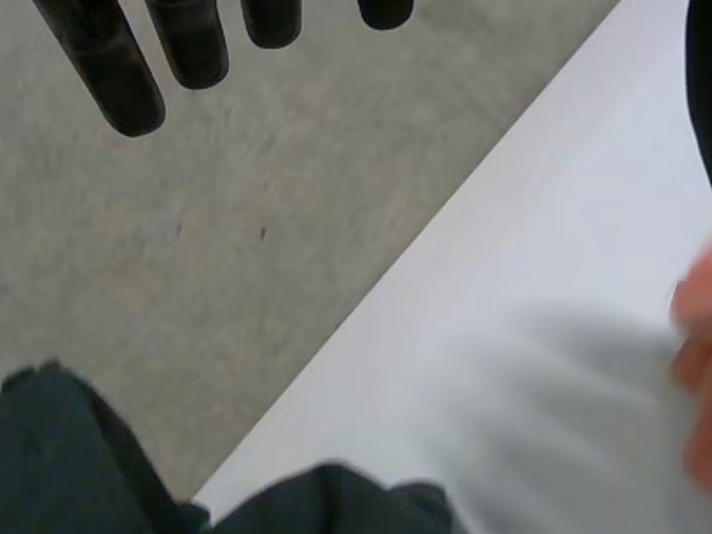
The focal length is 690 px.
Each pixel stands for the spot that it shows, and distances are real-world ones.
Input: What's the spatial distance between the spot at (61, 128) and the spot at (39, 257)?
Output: 9.9 centimetres
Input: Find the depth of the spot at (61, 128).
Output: 53.0 centimetres
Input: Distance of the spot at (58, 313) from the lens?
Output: 54.7 centimetres
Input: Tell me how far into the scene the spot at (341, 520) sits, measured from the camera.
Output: 20.5 centimetres
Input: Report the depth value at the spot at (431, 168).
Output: 58.5 centimetres
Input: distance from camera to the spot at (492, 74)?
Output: 58.3 centimetres
